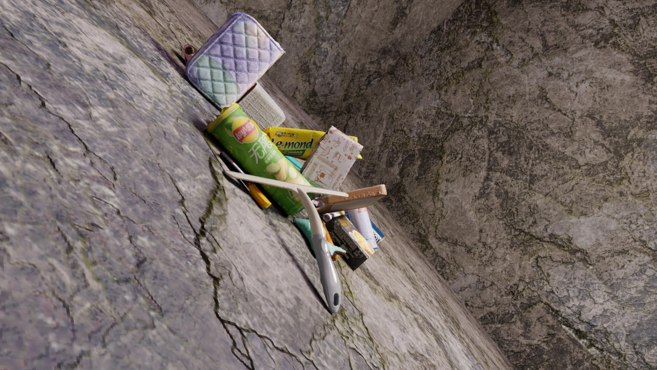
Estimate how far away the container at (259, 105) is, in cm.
120.4
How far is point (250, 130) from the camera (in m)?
0.99
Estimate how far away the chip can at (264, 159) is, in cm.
83.8
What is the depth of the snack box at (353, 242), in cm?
103.6
